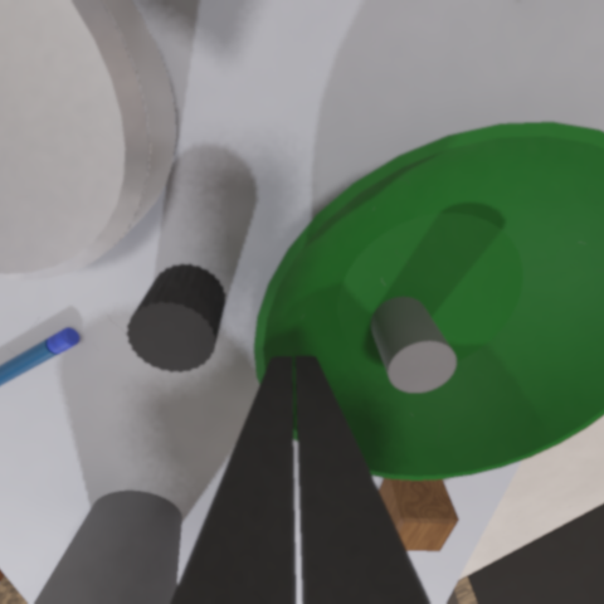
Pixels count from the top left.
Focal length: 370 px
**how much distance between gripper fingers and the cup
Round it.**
The separation between the fingertips and the cup measures 15 centimeters.

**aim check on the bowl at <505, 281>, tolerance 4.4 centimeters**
No.

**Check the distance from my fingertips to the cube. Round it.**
The distance separating the cube from the fingertips is 13 centimeters.

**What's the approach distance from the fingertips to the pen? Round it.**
Along the gripper's pointing direction, the pen lies ahead of the fingertips by 4 centimeters.

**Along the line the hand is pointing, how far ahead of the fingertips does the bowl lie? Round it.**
To be level with the bowl, the gripper must still advance 5 centimeters.

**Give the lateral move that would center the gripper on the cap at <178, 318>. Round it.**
Laterally, the cap at <178, 318> lies away from the gripper tips by 4 centimeters to the left.

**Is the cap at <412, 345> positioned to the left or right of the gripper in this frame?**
With respect to the fingers, the cap at <412, 345> is located on the right.

